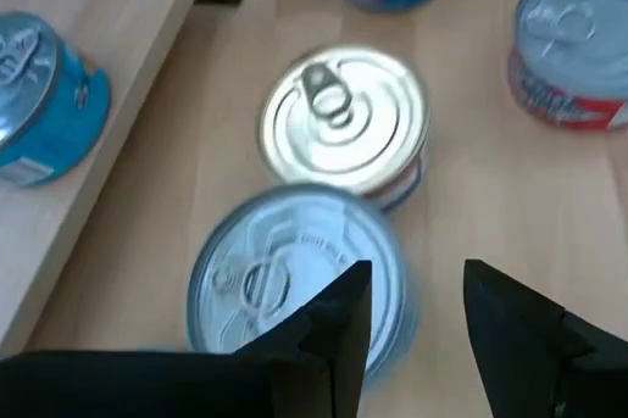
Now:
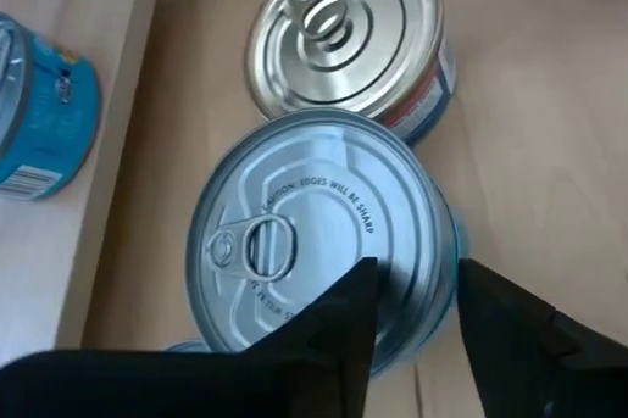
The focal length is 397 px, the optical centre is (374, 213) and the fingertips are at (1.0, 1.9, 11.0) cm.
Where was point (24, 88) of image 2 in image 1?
[49, 92]
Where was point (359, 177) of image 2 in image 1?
[348, 244]
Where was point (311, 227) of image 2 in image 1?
[303, 276]
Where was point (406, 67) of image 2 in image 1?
[394, 157]
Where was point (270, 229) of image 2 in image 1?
[268, 271]
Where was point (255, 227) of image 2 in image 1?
[255, 266]
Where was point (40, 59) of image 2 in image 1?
[68, 67]
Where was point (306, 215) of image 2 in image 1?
[301, 266]
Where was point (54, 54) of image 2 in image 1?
[79, 63]
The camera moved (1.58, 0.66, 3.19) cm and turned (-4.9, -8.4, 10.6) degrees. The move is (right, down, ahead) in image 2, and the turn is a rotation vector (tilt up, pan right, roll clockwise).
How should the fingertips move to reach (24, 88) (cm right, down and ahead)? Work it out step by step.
In image 1: (49, 92)
Lens distortion: small
With the camera's turn undone = (49, 92) rotated by (4.9, 8.4, -10.6) degrees = (113, 121)
Disparity in x = 113 − 24 = 89 px
Pixels from centre = 113 − 374 = -261 px
Depth = (focal length × move right − pixels from centre × move ahead) / disparity = (397 × 1.58 − (-261) × 3.19) / 89 = (627.26 − (-832.59)) / 89 = 1459.85 / 89 = 16.4 cm
Right of the camera = (x − centre x) × depth / focal length = (24 − 374) × 16.4 / 397 = -14.5 cm
Down from the camera = (y − centre y) × depth / focal length = (88 − 213) × 16.4 / 397 = -5.2 cm
From the fingertips = (right, down, depth) − fingertips = (-14.5, -5.2, 16.4) − (1.0, 1.9, 11.0) = (-15.5, -7.1, 5.4) cm
Would closing now pinch that exact spot? no
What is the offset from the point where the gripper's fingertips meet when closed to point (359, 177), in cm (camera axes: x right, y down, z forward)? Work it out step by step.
In image 1: (348, 244)
Lens distortion: small
With the camera's turn undone = (348, 244) rotated by (4.9, 8.4, -10.6) degrees = (409, 209)
Disparity in x = 409 − 359 = 50 px
Pixels from centre = 409 − 374 = 35 px
Depth = (focal length × move right − pixels from centre × move ahead) / disparity = (397 × 1.58 − 35 × 3.19) / 50 = (627.26 − 111.65) / 50 = 515.61 / 50 = 10.3 cm
Right of the camera = (x − centre x) × depth / focal length = (359 − 374) × 10.3 / 397 = -0.4 cm
Down from the camera = (y − centre y) × depth / focal length = (177 − 213) × 10.3 / 397 = -0.9 cm
From the fingertips = (right, down, depth) − fingertips = (-0.4, -0.9, 10.3) − (1.0, 1.9, 11.0) = (-1.4, -2.8, -0.7) cm
Would closing now pinch that exact spot? no
